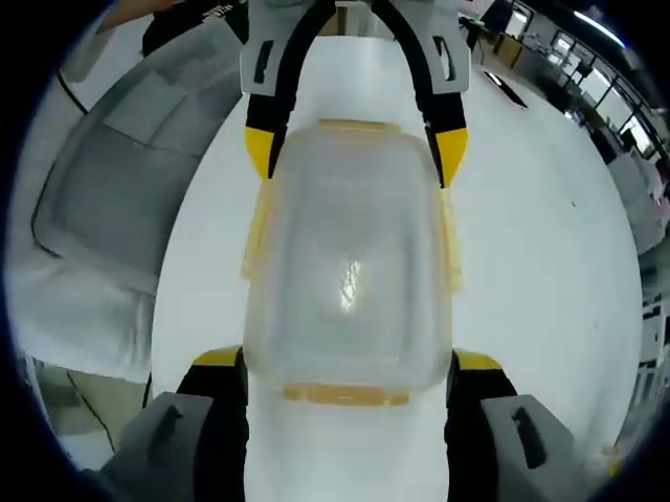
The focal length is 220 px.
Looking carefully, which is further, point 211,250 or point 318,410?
point 211,250

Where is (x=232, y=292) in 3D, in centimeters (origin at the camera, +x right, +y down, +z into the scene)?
(-9.6, 3.2, 17.4)

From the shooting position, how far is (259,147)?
4.71 inches

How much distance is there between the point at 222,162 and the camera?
21.9cm

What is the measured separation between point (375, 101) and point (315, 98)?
0.277 feet

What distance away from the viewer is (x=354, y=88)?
0.267 meters

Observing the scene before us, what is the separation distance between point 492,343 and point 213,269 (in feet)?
0.888

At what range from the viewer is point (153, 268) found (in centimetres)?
17.8

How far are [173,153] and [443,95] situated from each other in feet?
1.108

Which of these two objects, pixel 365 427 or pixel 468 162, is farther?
pixel 468 162

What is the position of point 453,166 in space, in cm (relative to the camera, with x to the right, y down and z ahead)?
(6.9, -5.5, 11.8)

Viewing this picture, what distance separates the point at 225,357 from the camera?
0.084 meters

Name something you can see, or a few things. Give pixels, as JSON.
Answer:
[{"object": "grey garment", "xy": [115, 189]}]

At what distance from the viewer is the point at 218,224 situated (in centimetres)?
19.4

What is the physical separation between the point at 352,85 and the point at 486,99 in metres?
0.275

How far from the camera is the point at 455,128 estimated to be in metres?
0.098

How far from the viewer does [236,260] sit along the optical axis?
18.3 cm

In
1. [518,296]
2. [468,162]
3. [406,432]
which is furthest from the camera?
[468,162]
